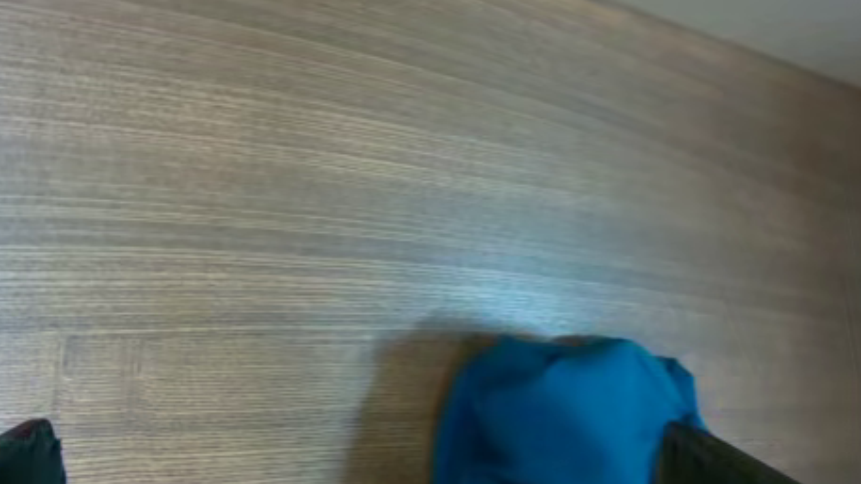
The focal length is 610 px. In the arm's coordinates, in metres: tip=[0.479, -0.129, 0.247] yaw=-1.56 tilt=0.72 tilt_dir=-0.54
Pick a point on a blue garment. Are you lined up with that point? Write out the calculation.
Blue garment: at (560, 411)
Spot straight below the gripper: (156, 357)
Error right in the image ≈ 0.227 m
Error up in the image ≈ -0.032 m
Image right, in the arm's axes = (cos(yaw), sin(yaw)) = (cos(-1.56), sin(-1.56)) = (0.011, -1.000)
Image up, in the arm's axes = (-sin(yaw), cos(yaw)) = (1.000, 0.011)
Move = error right × image right + error up × image up = 0.227 × (0.011, -1.000) + (-0.032) × (1.000, 0.011) = (-0.030, -0.227) m
New position = tip + move = (0.479, -0.129) + (-0.030, -0.227) = (0.449, -0.356) m
Distance to move = √((-0.030)² + (-0.227)²) = 0.229 m
Lined up (within 0.02 m)? 0.229 ≥ 0.02, so no
